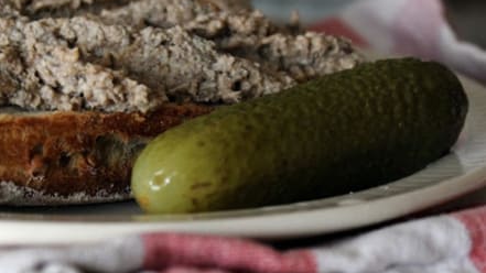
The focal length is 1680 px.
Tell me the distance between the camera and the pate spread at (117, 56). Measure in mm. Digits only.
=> 343
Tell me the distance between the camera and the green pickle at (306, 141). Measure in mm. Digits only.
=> 326
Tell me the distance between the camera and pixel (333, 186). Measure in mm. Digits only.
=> 333
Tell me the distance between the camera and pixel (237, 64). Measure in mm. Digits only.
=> 352
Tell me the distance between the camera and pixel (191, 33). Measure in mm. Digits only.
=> 356
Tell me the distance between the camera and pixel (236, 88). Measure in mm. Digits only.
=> 354
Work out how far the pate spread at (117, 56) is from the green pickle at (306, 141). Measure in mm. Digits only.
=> 44
